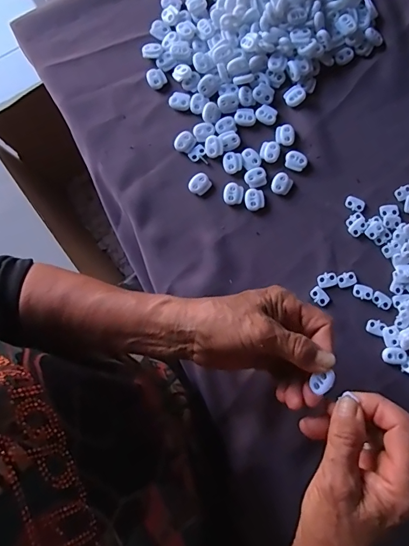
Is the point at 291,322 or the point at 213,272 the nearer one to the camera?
the point at 291,322

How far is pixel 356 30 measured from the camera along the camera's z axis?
1.292 feet

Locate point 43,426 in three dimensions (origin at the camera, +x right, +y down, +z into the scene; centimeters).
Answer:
(-8.7, 8.3, 23.4)

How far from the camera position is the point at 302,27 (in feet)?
1.27

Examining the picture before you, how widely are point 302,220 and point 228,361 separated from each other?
16.4 centimetres

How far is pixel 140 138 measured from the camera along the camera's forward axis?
0.41 m

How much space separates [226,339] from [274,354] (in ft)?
0.11

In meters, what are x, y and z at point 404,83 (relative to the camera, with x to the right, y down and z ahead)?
(0.214, -0.203, 0.398)

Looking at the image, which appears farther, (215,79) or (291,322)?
(215,79)

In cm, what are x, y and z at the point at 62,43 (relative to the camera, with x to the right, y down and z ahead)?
(-15.5, -25.2, 43.4)

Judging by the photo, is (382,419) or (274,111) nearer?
(382,419)

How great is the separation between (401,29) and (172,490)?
49.4 cm

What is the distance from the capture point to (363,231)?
382 mm

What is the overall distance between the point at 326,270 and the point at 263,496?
0.696 feet

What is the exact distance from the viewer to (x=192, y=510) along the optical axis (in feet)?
1.07

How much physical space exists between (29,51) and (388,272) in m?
0.45

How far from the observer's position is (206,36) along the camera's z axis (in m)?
0.41

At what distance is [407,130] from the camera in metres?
0.39

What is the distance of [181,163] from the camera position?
1.341 feet

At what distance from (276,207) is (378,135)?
5.30 inches

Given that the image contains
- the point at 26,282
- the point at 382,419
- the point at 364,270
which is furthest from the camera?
the point at 364,270

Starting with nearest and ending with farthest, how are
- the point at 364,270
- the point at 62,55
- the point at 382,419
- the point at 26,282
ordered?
1. the point at 382,419
2. the point at 26,282
3. the point at 364,270
4. the point at 62,55

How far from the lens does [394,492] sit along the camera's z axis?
243 millimetres
